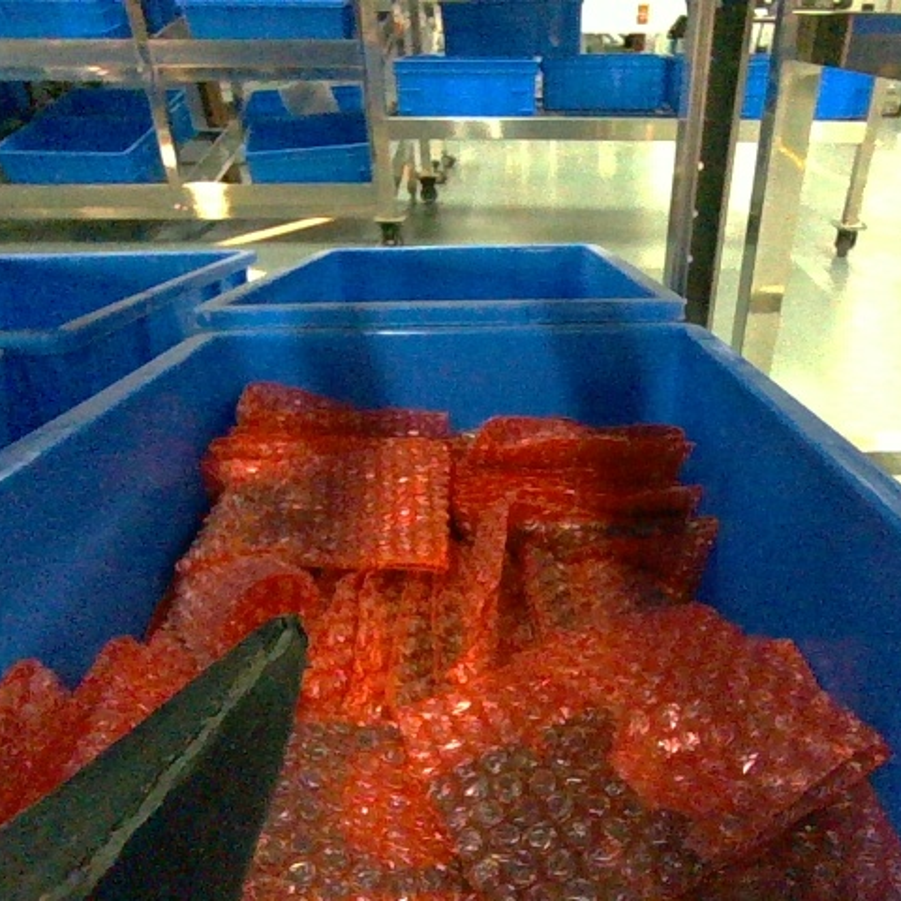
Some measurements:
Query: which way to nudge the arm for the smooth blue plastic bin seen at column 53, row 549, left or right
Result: left
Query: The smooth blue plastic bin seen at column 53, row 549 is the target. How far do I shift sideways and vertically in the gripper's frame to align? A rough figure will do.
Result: 8 in left, 5 in down
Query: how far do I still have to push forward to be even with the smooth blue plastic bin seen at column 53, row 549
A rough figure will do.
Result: 7 in
